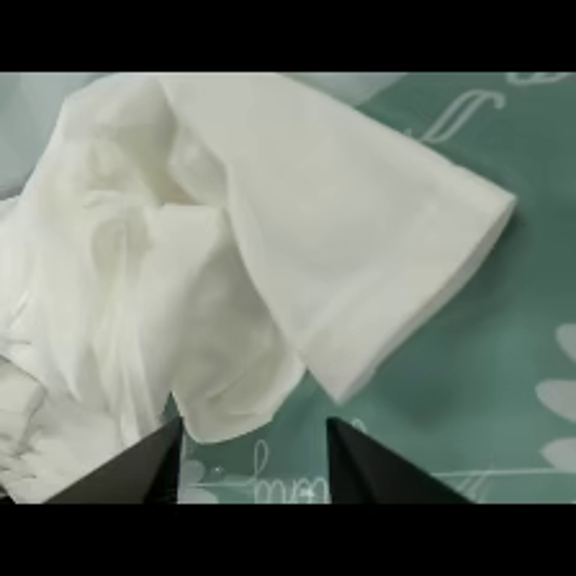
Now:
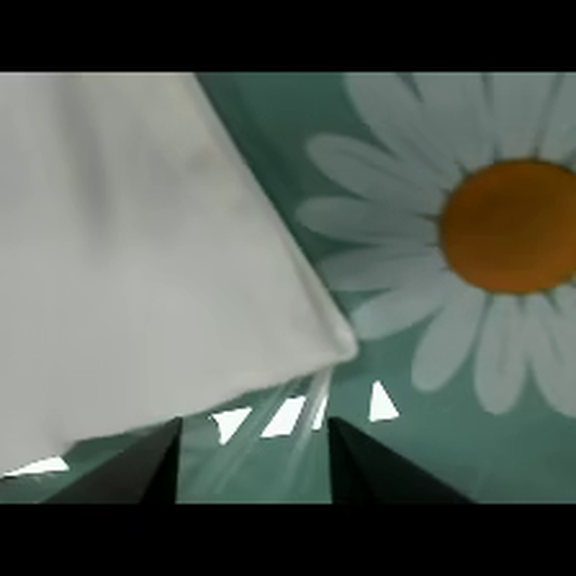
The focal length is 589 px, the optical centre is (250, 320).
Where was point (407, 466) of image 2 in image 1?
on the gripper
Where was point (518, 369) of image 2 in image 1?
out of view
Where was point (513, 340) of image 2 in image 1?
out of view
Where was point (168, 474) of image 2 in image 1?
on the gripper
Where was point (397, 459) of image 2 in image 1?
on the gripper
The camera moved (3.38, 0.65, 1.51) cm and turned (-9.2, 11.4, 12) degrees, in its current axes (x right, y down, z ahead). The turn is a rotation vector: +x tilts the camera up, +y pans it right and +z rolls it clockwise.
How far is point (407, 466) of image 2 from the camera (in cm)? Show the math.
Match in image 1: it moves with the camera, so can't triangulate
Estimated depth ≈ 15.2 cm
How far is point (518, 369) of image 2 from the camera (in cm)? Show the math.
Match in image 1: out of view, so can't triangulate
Estimated depth ≈ 19.2 cm
